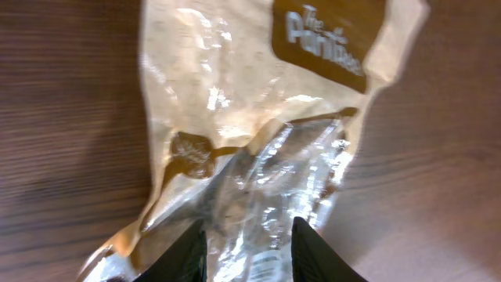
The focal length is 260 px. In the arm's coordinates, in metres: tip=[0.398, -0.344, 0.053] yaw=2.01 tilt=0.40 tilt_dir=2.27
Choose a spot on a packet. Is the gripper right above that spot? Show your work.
Packet: at (267, 70)
Spot straight below the gripper: (225, 191)
Gap right in the image ~ 0.018 m
Gap up in the image ~ 0.055 m
Image right, in the arm's axes = (cos(yaw), sin(yaw)) = (cos(2.01), sin(2.01)) = (-0.425, 0.905)
Image up, in the arm's axes = (-sin(yaw), cos(yaw)) = (-0.905, -0.425)
Move = gap right * image right + gap up * image up = 0.018 * (-0.425, 0.905) + 0.055 * (-0.905, -0.425) = (-0.057, -0.007) m
New position = tip + move = (0.398, -0.344) + (-0.057, -0.007) = (0.341, -0.351) m
Length of the move = sqrt((-0.057)**2 + (-0.007)**2) = 0.057 m
Lined up (within 0.02 m)? 0.057 >= 0.02, so no
